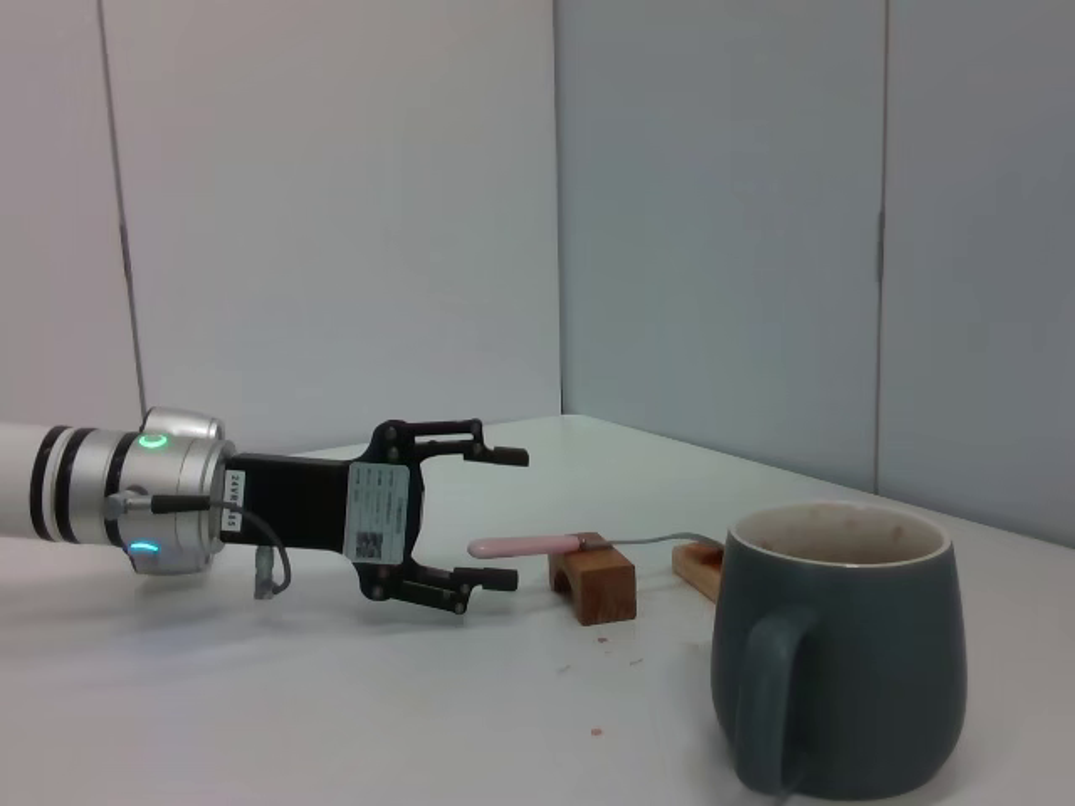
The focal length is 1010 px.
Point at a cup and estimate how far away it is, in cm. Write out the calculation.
Pixel: (837, 630)
Edge pixels: (713, 650), (964, 650)
Size in the image = 964 - 713 = 251 px
Physical size ≈ 8.8 cm
Depth = focal length · physical size / size in the image = 1010 · 8.8 / 251 = 35.4 cm
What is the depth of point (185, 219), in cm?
86.1
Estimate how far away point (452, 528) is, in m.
0.690
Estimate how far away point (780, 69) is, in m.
0.753
